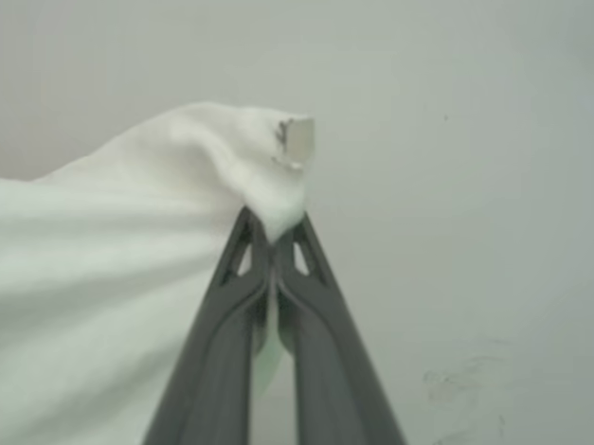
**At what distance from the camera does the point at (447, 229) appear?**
442 mm.

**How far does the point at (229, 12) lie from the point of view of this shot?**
330 mm.

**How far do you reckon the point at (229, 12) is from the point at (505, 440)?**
547 mm.

